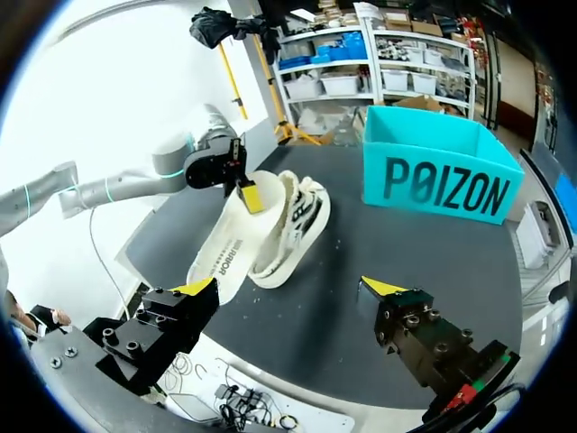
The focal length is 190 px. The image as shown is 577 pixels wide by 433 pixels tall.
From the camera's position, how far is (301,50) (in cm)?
209.8

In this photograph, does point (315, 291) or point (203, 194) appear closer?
point (315, 291)

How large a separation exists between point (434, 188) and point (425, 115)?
29.2 centimetres

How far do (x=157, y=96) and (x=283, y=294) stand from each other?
177.1cm

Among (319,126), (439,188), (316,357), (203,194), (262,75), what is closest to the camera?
(316,357)

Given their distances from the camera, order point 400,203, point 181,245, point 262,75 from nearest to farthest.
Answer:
point 400,203, point 181,245, point 262,75

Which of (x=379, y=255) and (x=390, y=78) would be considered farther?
(x=390, y=78)

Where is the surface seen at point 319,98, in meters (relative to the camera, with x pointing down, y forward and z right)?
(-1.399, 1.992, 0.383)

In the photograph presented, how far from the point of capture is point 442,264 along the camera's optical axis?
0.844 ft

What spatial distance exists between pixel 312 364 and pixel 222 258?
204 millimetres

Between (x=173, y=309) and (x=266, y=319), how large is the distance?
264 millimetres

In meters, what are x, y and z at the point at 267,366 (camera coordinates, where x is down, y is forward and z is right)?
(0.237, 0.224, -0.032)

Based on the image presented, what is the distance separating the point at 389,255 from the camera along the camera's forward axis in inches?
12.22

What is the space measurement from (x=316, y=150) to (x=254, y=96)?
1.878 meters

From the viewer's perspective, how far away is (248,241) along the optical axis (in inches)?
9.35

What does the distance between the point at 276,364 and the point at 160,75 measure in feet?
6.517

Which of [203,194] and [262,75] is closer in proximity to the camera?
[203,194]

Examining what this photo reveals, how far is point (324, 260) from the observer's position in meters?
0.343

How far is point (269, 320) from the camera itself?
0.928 feet

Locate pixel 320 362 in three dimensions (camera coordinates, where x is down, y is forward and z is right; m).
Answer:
(0.217, 0.214, 0.047)

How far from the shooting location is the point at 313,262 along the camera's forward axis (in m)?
0.346

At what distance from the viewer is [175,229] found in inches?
21.17

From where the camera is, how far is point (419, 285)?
0.820 feet
